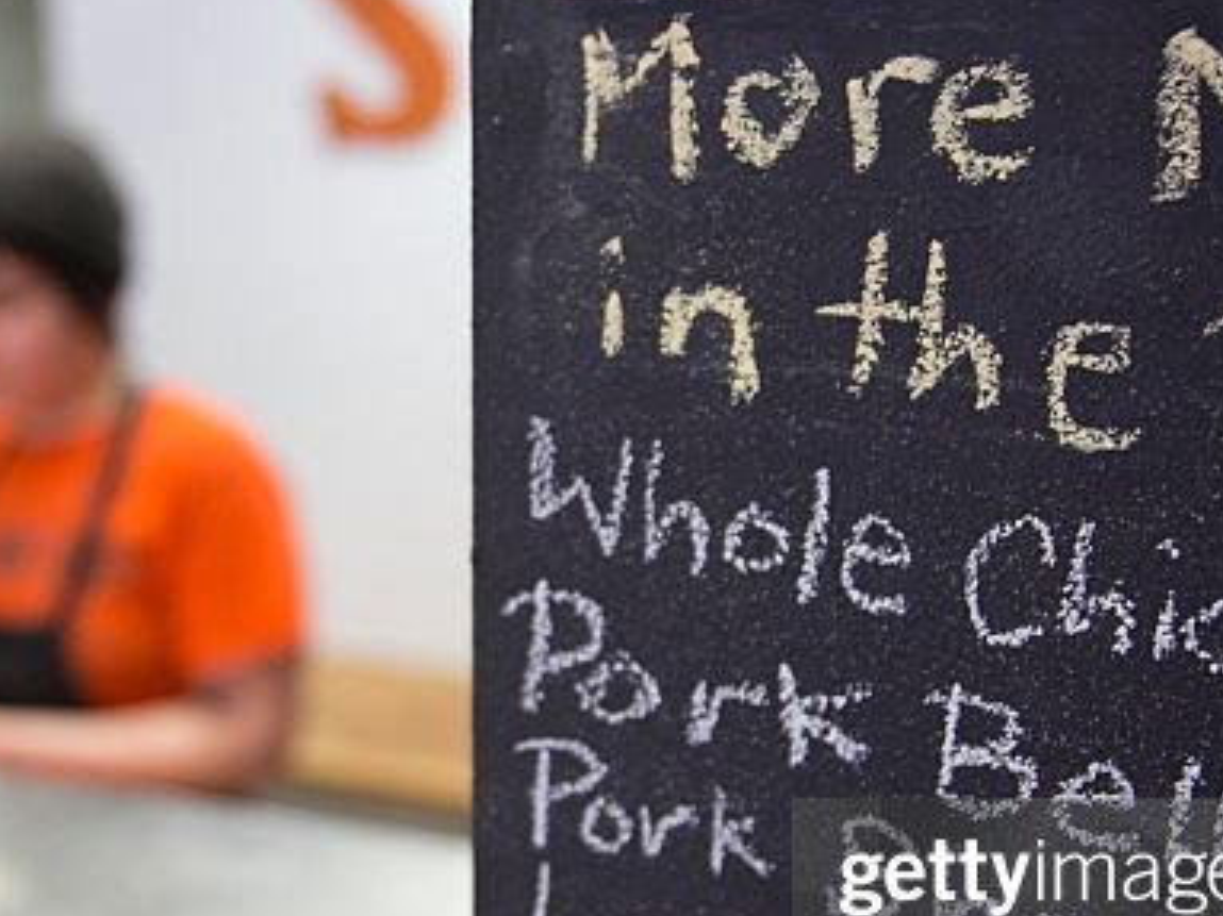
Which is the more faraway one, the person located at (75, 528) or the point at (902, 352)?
person located at (75, 528)
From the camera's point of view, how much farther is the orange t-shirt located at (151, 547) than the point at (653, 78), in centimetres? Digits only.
133.8
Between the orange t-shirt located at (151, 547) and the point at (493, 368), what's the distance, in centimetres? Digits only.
135.7
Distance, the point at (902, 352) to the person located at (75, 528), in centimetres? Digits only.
149.8
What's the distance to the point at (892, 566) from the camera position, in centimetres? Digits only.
73.0
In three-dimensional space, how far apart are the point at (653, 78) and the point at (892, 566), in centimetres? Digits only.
21.1
